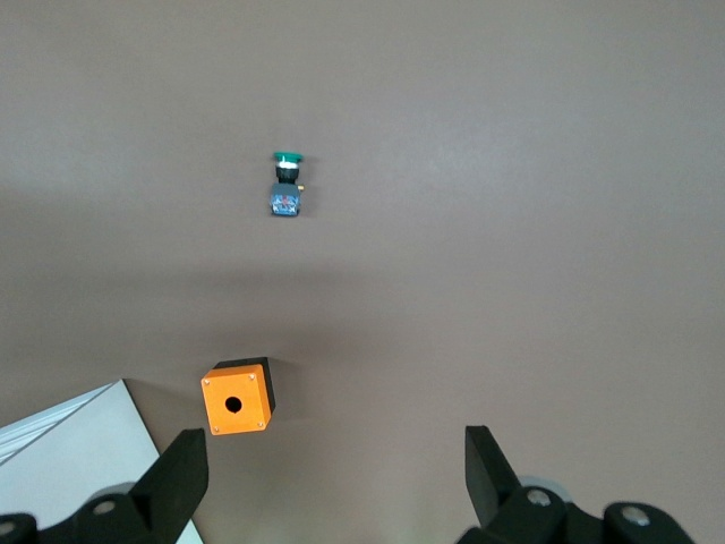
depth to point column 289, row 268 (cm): 58.9
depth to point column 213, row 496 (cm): 64.7
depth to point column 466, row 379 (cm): 60.8
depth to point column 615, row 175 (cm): 55.9
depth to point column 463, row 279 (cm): 58.6
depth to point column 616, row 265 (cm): 57.7
